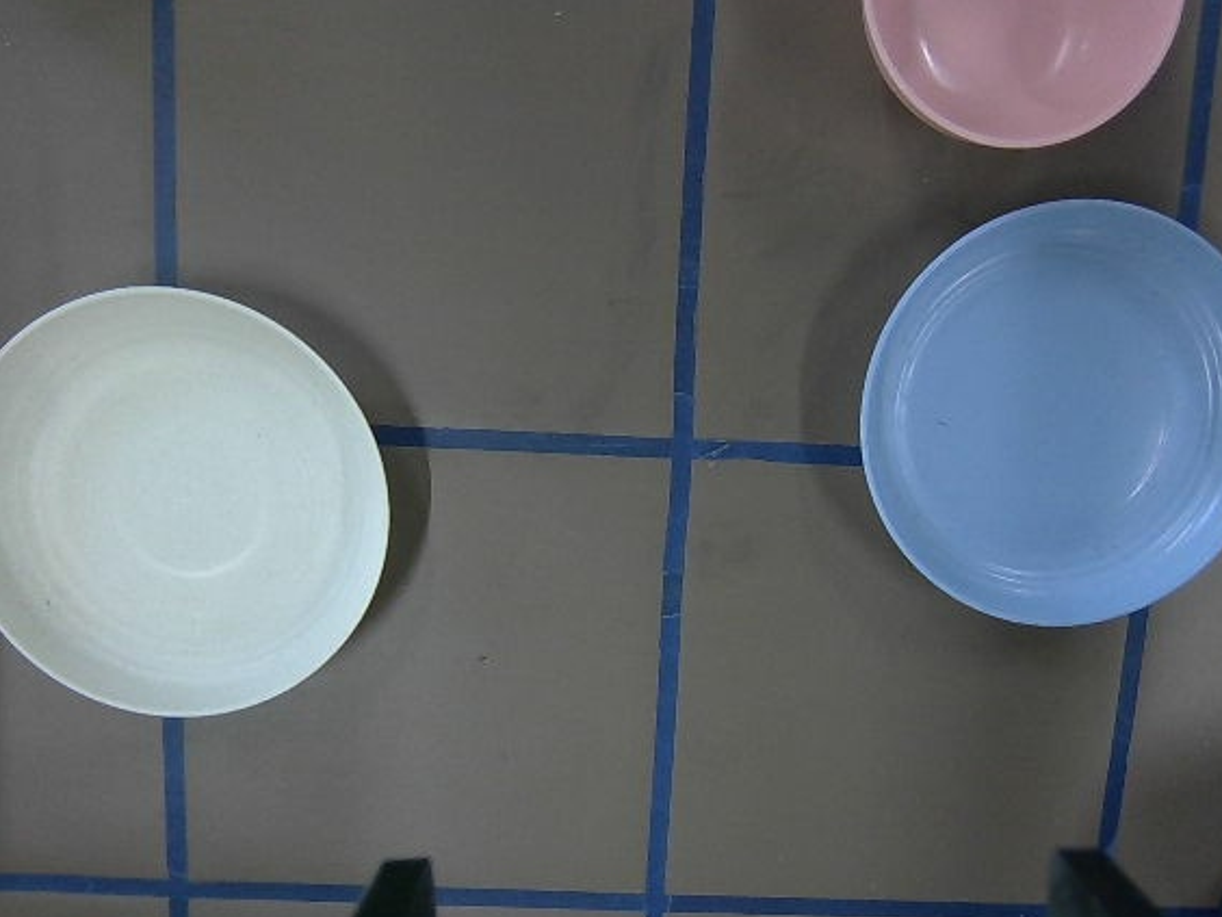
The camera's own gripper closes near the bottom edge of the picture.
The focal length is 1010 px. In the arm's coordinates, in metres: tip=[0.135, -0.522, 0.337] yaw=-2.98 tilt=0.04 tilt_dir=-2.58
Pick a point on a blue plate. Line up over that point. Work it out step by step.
Blue plate: pixel (1069, 428)
Going straight down, the gripper lands at: (662, 564)
Error right in the picture ≈ 0.202 m
Error up in the picture ≈ 0.062 m
Picture right, in the arm's axes = (cos(yaw), sin(yaw)) = (cos(-2.98), sin(-2.98)) = (-0.987, -0.161)
Picture up, in the arm's axes = (-sin(yaw), cos(yaw)) = (0.161, -0.987)
Move = error right * picture right + error up * picture up = 0.202 * (-0.987, -0.161) + 0.062 * (0.161, -0.987) = (-0.189, -0.094) m
Goal = tip + move = (0.135, -0.522) + (-0.189, -0.094) = (-0.054, -0.616) m
Distance to move = sqrt((-0.189)^2 + (-0.094)^2) = 0.211 m
Lined up before the move (within 0.02 m)? 0.211 >= 0.02, so no
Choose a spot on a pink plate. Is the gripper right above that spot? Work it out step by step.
Pink plate: pixel (1010, 70)
Going straight down, the gripper lands at: (662, 564)
Error right in the picture ≈ 0.165 m
Error up in the picture ≈ 0.227 m
Picture right, in the arm's axes = (cos(yaw), sin(yaw)) = (cos(-2.98), sin(-2.98)) = (-0.987, -0.161)
Picture up, in the arm's axes = (-sin(yaw), cos(yaw)) = (0.161, -0.987)
Move = error right * picture right + error up * picture up = 0.165 * (-0.987, -0.161) + 0.227 * (0.161, -0.987) = (-0.126, -0.251) m
Goal = tip + move = (0.135, -0.522) + (-0.126, -0.251) = (0.009, -0.773) m
Distance to move = sqrt((-0.126)^2 + (-0.251)^2) = 0.281 m
Lined up (within 0.02 m)? 0.281 >= 0.02, so no
